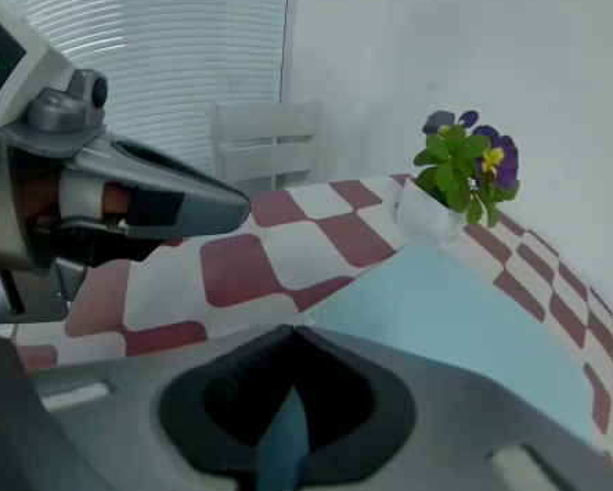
Identify the one closer to the camera: pixel column 460, row 217 or pixel column 401, row 198. Answer in JSON. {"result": "pixel column 460, row 217"}
What's the distance to pixel column 139, row 282 from the camera position in mm? Answer in JSON. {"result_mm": 160}
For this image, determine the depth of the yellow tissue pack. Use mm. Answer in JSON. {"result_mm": null}
Compute the depth of the pot in camera coordinates. Use mm. Answer in JSON. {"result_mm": 211}
